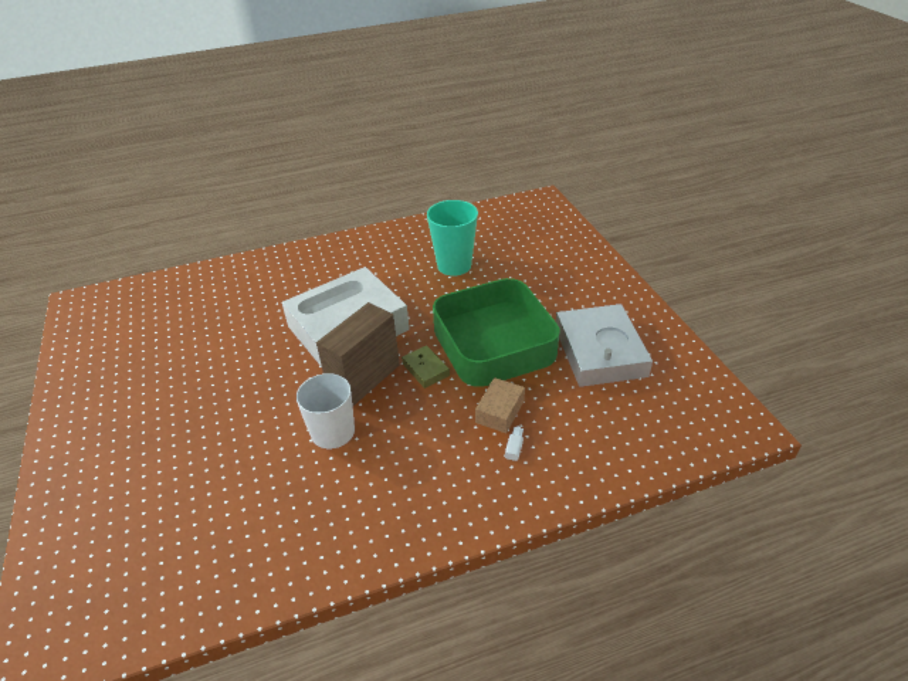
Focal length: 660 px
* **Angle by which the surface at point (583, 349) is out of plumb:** 90°
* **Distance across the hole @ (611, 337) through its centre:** 46 millimeters
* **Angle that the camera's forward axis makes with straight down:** 48°
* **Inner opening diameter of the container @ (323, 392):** 65 millimeters
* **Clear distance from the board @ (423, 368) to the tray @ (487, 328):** 11 millimeters
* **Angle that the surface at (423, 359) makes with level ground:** 1°
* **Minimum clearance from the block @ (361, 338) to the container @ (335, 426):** 13 millimeters
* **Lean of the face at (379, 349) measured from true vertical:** 0°
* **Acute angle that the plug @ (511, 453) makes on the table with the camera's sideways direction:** 74°
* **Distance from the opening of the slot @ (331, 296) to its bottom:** 17 millimeters
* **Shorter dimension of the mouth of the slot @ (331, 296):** 37 millimeters
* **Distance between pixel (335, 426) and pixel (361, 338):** 119 millimeters
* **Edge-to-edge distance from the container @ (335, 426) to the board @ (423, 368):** 110 millimeters
